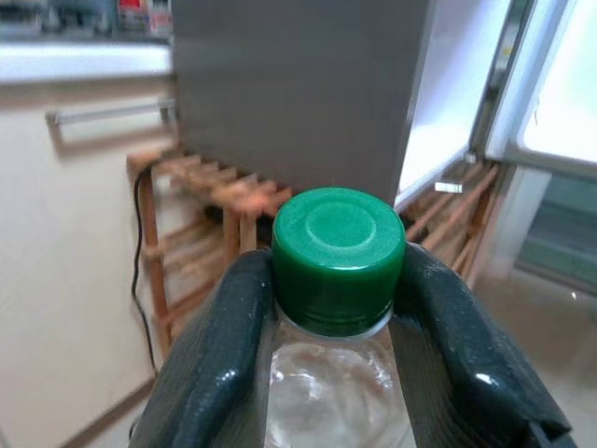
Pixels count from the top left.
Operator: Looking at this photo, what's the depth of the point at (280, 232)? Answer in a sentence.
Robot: The distance from the camera to the point at (280, 232) is 8.0 cm.
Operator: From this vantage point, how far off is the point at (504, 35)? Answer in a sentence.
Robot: The range from the camera to the point at (504, 35) is 66.3 cm.
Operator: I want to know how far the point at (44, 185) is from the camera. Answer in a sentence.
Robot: Looking through the camera, the point at (44, 185) is about 54.3 cm away.
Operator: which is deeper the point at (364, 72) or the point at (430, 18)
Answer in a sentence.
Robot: Of the two, the point at (364, 72) and the point at (430, 18), the farther is the point at (364, 72).
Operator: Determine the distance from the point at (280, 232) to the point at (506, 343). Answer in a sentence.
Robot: Measured point to point, the point at (280, 232) and the point at (506, 343) are 4.5 cm apart.
